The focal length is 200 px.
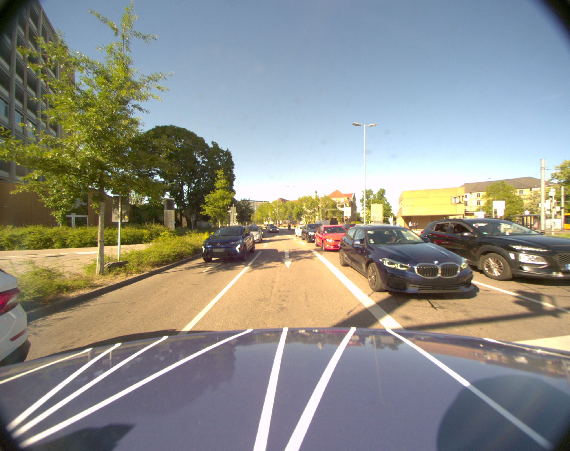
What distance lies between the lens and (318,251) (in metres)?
12.0

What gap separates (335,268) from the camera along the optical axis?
24.6ft

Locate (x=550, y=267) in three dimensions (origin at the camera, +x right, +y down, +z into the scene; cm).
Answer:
(543, 81, 411)

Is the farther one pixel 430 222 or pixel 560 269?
pixel 430 222

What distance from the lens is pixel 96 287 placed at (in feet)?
17.9

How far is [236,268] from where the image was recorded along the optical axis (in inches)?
315

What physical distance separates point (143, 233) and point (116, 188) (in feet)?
43.3

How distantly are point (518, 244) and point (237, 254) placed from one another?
8.42m

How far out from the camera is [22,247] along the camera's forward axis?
12139mm

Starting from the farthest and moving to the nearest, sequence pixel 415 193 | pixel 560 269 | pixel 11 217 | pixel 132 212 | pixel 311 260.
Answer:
pixel 415 193 > pixel 132 212 > pixel 11 217 > pixel 311 260 > pixel 560 269

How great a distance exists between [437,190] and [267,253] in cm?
3749

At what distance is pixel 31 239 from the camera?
1242 cm

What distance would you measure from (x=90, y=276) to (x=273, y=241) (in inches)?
596

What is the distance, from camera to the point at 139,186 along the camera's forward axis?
6207mm

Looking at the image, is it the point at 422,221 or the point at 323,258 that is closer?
the point at 323,258

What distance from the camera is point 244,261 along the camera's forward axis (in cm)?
878

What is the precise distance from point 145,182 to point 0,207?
20481 millimetres

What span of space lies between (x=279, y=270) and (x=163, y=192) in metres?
5.05

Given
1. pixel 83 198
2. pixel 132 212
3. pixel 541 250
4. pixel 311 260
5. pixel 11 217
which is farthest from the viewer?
pixel 132 212

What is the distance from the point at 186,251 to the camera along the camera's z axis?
979 cm

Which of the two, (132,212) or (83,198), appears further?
(132,212)

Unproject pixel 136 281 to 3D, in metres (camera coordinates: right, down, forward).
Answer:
(-4.49, 1.62, 5.99)

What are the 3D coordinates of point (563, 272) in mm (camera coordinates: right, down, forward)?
(5616, 904, 4050)
